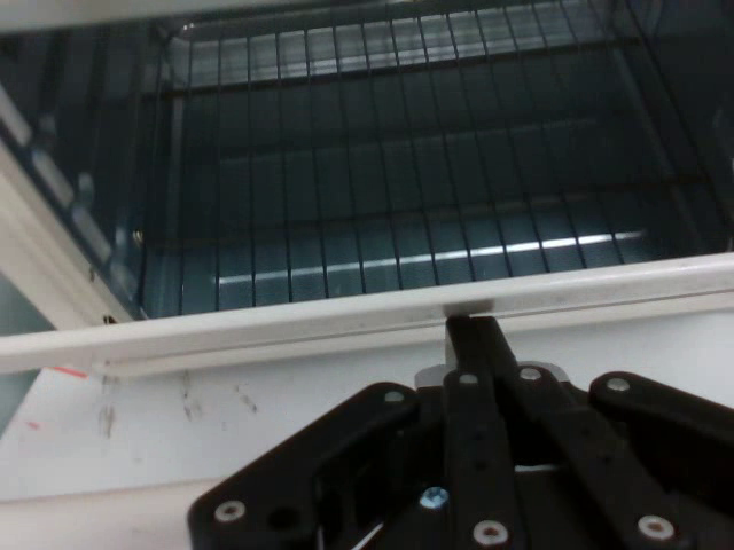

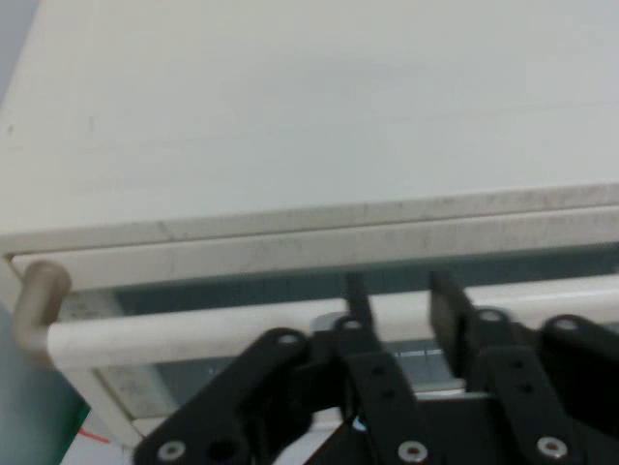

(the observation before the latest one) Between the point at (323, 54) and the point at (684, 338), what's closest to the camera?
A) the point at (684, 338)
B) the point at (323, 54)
A

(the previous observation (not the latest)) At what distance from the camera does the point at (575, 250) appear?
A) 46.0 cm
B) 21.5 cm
A

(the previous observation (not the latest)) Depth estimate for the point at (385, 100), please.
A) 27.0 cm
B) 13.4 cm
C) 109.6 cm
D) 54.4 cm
D

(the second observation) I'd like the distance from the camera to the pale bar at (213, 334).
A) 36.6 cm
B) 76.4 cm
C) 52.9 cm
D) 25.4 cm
D

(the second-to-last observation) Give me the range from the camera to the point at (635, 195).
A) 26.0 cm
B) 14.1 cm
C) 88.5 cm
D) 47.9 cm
D

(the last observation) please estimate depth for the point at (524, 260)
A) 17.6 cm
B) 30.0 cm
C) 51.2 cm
B

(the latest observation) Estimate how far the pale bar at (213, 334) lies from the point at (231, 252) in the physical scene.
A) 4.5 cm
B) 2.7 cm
A

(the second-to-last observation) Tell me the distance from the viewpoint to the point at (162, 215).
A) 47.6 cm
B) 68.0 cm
A

